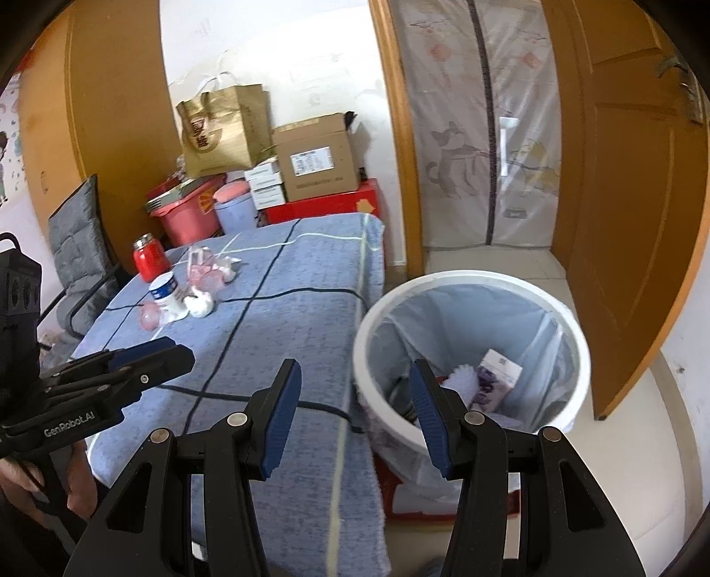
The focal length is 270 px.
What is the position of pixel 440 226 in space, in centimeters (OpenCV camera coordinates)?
(45.4, -37.3, 132.4)

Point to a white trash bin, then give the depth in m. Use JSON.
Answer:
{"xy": [470, 284], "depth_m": 0.329}

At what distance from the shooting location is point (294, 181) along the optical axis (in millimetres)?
837

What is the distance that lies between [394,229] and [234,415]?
1.069 metres

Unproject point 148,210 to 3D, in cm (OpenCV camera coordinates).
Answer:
(-79.1, -34.4, 80.4)

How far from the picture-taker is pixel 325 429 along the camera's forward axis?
20.2 centimetres

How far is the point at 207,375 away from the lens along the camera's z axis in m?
0.263

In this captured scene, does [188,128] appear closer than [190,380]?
No

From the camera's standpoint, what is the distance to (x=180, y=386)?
0.252 metres

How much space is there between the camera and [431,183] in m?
1.186

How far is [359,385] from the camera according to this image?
8.89 inches

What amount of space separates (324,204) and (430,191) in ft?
2.029

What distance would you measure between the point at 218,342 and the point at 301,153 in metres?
0.698

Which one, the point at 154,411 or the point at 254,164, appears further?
the point at 254,164

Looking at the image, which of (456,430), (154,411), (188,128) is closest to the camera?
(456,430)

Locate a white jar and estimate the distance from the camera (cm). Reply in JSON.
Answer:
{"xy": [165, 291], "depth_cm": 34.3}

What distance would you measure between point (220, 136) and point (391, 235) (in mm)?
755

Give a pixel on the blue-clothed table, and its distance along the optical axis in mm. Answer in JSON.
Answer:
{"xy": [284, 320], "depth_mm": 311}

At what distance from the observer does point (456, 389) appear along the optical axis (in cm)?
27.5

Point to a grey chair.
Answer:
(77, 248)

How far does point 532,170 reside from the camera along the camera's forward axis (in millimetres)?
1014

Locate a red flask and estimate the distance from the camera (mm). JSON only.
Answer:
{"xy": [150, 258], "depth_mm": 499}

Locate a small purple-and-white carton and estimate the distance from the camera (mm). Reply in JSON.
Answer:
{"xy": [496, 375], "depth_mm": 275}
